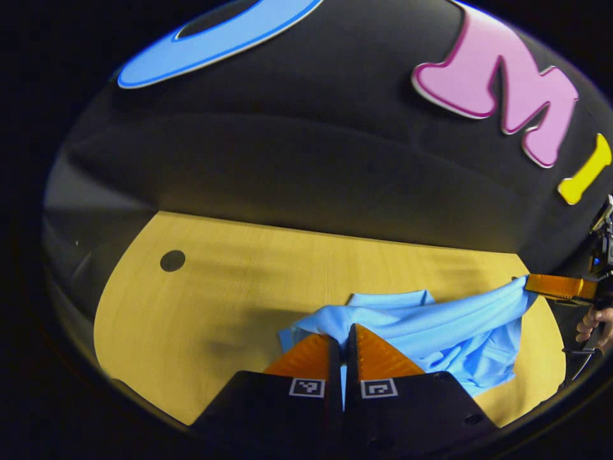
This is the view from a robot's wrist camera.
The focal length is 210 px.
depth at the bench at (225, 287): 0.294 metres.
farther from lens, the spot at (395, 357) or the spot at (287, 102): The spot at (287, 102).
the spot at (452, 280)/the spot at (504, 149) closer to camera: The spot at (504, 149).
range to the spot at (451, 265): 0.383 metres.
